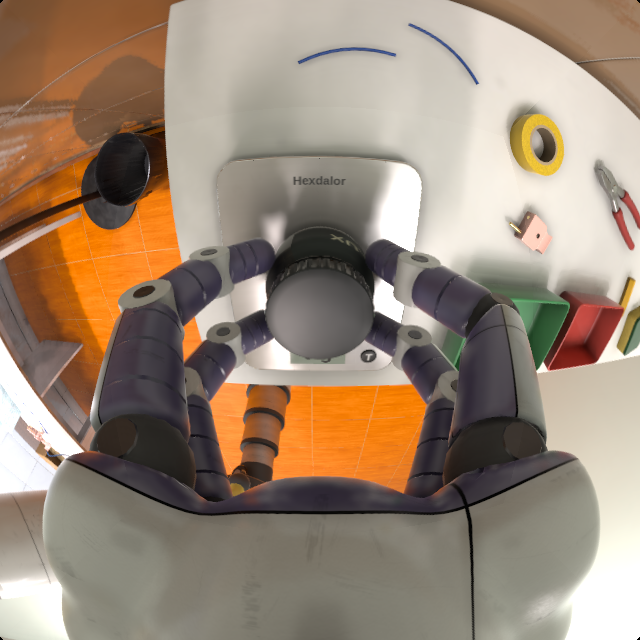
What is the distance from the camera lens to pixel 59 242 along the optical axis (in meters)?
0.98

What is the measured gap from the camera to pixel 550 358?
273mm

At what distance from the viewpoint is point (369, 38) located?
0.13m

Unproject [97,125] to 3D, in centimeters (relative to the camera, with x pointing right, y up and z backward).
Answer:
(-61.8, 54.1, -43.0)

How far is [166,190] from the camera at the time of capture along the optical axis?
91.3cm

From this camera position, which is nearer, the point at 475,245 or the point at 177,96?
the point at 177,96

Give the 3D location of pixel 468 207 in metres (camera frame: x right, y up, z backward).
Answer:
(0.140, 0.106, -0.215)

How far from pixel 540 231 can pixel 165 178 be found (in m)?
1.05

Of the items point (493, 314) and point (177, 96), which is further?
point (177, 96)

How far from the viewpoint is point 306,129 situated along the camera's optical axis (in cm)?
18.3

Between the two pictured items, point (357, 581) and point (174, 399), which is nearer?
point (357, 581)

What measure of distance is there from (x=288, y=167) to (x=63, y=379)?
9.123 ft

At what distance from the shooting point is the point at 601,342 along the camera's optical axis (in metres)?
0.27

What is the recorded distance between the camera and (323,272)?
153 mm

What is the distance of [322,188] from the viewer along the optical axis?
196 mm

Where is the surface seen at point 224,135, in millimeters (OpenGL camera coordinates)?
(-80, 156, -182)

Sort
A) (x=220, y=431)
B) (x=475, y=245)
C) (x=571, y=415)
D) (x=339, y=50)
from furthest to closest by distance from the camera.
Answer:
(x=220, y=431), (x=571, y=415), (x=475, y=245), (x=339, y=50)

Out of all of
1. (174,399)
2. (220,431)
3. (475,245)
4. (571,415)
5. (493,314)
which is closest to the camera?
(174,399)

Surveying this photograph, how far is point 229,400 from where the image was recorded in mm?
1612

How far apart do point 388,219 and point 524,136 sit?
0.525ft

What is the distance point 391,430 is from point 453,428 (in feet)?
6.41

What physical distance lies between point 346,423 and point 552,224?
172.4 centimetres

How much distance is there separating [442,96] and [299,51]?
0.12 meters
